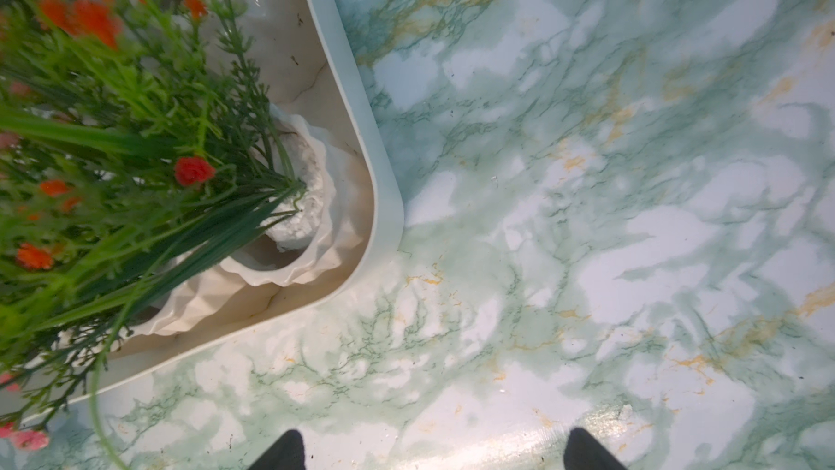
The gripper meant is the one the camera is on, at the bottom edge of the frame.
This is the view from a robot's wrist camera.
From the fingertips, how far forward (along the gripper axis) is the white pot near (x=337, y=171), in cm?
around 9.6 cm
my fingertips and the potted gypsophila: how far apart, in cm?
around 12.3 cm
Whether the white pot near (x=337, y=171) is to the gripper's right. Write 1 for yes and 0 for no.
0
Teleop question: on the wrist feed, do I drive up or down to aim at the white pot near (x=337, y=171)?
up
